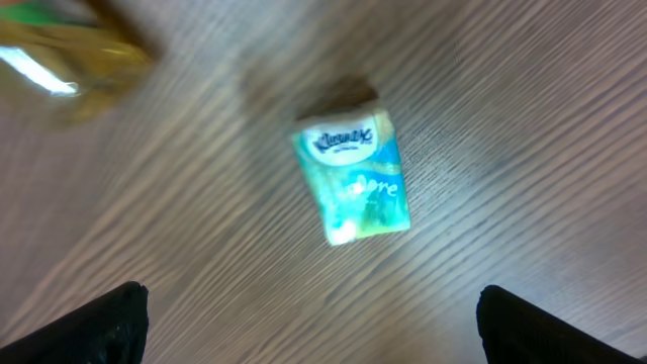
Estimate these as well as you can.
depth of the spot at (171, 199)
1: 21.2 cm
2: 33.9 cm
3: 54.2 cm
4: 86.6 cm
1
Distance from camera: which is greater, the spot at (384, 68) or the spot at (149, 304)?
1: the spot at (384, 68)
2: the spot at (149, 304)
2
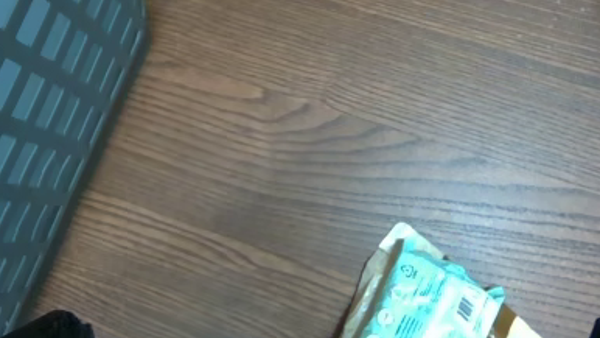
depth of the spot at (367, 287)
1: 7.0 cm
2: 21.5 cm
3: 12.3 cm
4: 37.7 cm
4
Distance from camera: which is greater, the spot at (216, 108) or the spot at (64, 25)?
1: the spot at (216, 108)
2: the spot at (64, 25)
1
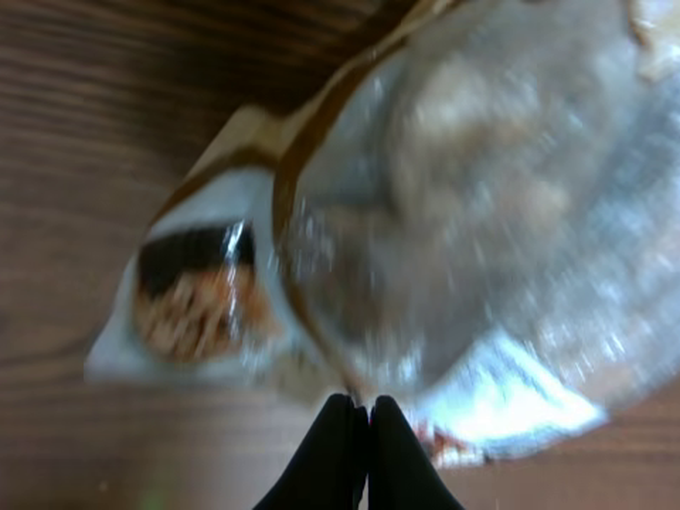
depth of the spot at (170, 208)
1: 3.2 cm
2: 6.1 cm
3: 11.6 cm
3
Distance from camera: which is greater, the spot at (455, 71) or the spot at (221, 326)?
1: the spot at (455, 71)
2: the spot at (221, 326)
2
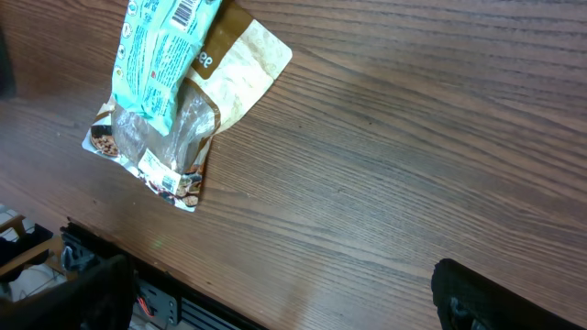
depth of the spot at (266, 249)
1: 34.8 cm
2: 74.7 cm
1
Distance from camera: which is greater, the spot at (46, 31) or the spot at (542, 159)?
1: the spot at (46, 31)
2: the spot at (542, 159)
1
